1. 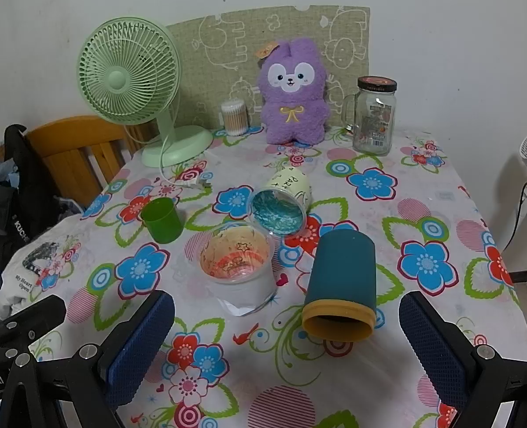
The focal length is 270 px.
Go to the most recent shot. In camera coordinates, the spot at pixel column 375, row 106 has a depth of 16.4 inches.
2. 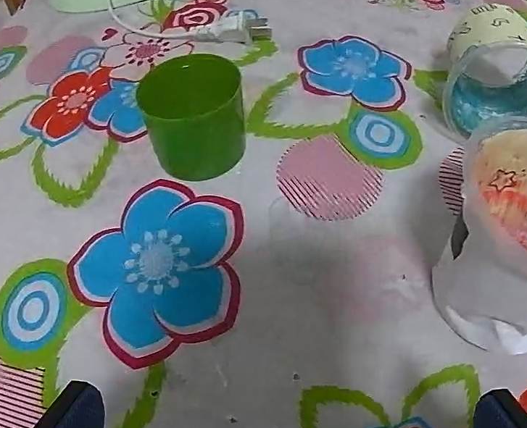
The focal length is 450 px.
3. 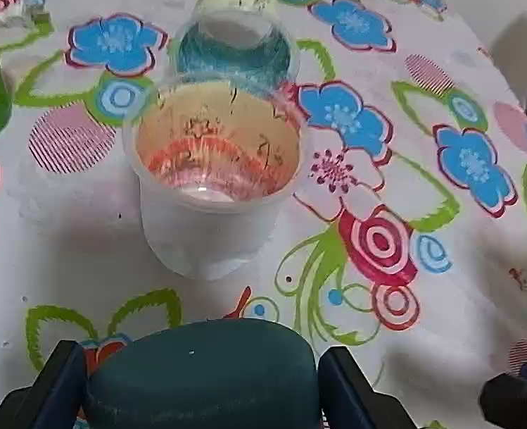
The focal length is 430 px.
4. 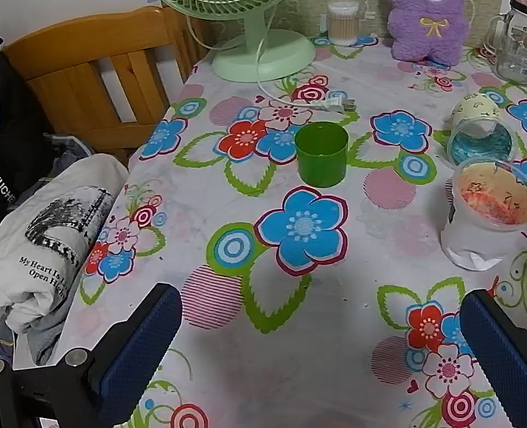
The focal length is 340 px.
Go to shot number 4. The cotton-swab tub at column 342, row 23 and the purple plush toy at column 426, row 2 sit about 6.0 inches from each other.
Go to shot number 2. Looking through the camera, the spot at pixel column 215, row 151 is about 8.6 inches away.
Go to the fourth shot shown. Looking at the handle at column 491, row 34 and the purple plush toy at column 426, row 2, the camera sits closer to the purple plush toy.
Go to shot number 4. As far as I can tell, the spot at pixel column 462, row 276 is 9.7 inches from the camera.
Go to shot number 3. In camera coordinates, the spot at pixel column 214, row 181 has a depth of 9.1 inches.
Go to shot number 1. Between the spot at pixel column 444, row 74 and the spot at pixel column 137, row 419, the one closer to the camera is the spot at pixel column 137, row 419.
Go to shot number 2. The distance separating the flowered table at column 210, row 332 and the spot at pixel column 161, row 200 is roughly 3.1 inches.
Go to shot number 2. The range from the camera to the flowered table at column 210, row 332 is 7.2 inches.
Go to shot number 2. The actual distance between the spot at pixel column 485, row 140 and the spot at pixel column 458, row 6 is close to 10.3 inches.
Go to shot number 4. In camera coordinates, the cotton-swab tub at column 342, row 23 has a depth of 19.4 inches.
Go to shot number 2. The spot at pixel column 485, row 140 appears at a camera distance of 6.0 inches.
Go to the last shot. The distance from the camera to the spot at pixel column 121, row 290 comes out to 11.6 inches.
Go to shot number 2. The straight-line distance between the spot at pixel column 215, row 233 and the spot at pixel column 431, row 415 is 5.0 inches.
